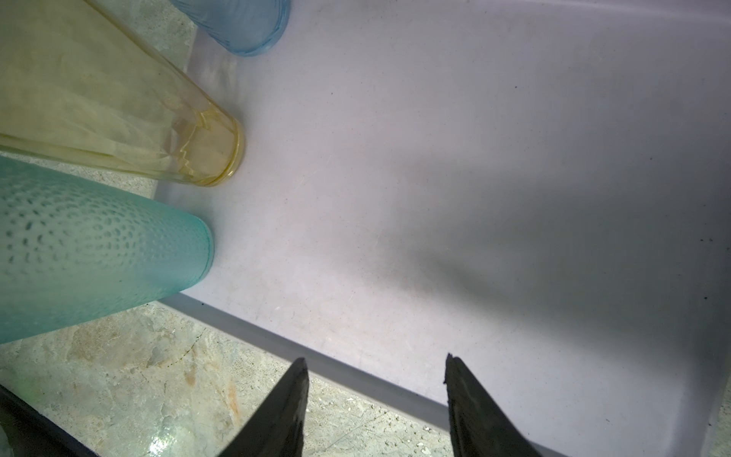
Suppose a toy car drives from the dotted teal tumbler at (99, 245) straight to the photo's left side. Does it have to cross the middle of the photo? No
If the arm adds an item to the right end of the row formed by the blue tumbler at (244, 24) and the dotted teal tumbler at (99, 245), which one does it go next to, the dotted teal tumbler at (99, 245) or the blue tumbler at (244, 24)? The blue tumbler
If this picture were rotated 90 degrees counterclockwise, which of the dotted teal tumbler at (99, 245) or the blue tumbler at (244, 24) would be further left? The blue tumbler
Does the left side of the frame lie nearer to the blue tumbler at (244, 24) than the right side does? Yes
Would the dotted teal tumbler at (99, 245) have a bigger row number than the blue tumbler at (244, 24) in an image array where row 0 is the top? Yes
